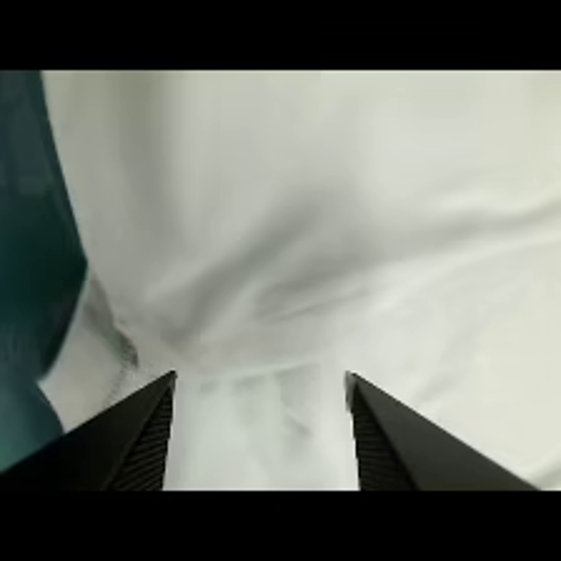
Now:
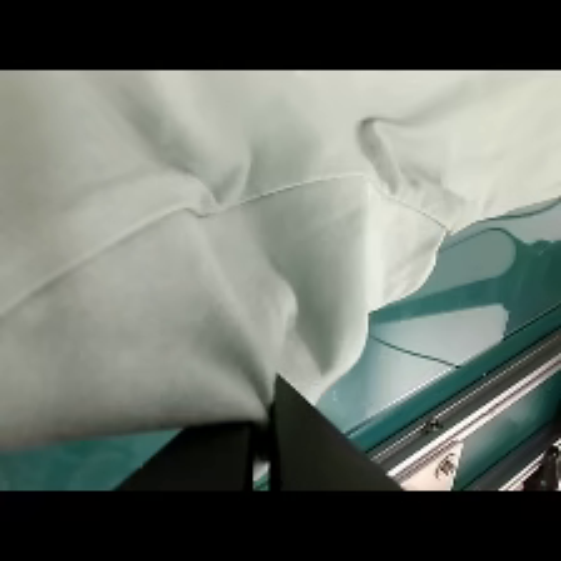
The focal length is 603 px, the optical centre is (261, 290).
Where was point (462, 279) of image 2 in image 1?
out of view
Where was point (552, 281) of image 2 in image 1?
out of view
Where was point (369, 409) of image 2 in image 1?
out of view
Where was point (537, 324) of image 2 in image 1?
out of view
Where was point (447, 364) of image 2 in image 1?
out of view
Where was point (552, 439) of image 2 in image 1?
out of view
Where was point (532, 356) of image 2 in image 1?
out of view
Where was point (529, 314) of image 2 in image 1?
out of view
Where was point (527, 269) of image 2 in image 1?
out of view
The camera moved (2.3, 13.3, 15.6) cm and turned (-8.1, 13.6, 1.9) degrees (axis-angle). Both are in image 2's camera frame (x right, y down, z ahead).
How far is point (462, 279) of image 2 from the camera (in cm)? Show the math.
In image 1: out of view, so can't triangulate
Depth by eye: about 34.3 cm
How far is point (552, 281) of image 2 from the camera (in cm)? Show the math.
In image 1: out of view, so can't triangulate
Depth by eye: about 41.8 cm
